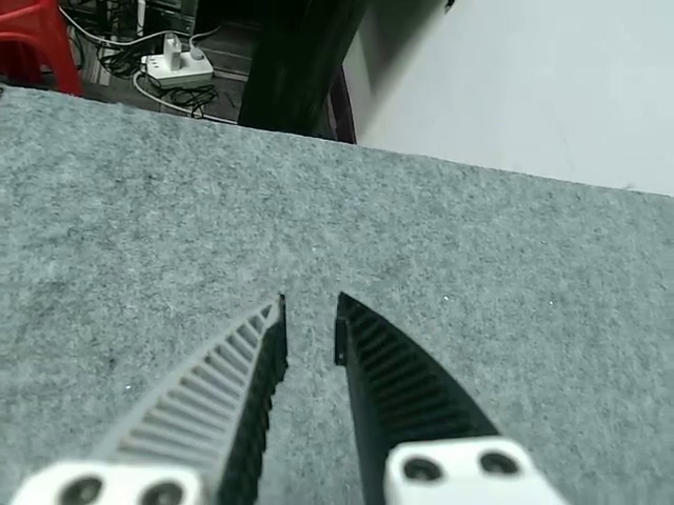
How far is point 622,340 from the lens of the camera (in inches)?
12.50

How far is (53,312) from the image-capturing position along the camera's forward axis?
22.4 centimetres

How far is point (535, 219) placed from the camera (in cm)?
33.1

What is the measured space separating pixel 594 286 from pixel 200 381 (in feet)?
1.01

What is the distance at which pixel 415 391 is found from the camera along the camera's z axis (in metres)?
0.10

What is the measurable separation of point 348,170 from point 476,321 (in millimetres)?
122

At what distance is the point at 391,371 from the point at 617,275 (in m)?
0.30

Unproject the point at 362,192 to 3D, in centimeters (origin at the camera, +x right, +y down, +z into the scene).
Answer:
(2.3, -3.5, 30.0)

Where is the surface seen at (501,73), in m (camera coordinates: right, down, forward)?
(0.213, -0.212, 0.585)

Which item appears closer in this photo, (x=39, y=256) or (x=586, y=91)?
(x=39, y=256)

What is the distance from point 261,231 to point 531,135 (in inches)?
15.55

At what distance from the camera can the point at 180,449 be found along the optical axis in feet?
0.27

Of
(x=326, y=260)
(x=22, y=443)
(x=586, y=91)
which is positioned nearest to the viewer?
(x=22, y=443)

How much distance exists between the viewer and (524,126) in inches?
21.56

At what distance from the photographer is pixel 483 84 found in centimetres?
61.0

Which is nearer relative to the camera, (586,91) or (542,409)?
(542,409)

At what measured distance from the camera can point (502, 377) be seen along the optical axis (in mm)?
282

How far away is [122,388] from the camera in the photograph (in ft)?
0.71

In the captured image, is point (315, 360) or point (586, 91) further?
point (586, 91)

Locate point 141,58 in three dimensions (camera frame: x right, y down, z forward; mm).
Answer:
(-410, -420, 1068)

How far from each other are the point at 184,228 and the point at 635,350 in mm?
298

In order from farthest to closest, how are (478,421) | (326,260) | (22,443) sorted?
(326,260)
(22,443)
(478,421)

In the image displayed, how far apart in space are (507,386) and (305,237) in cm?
14.6
